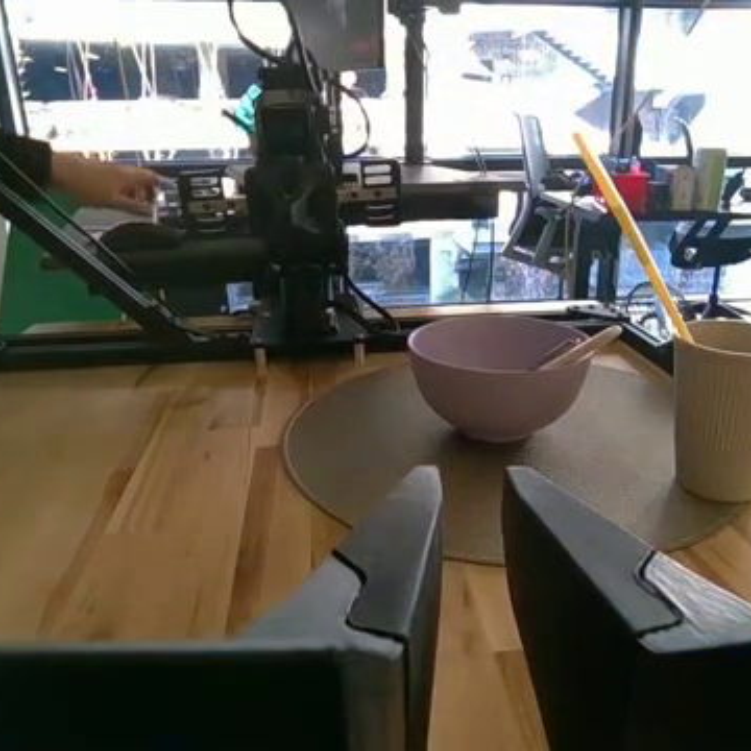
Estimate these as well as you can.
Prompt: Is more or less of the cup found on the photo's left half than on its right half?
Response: less

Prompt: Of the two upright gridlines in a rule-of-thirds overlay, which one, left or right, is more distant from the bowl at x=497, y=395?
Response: left

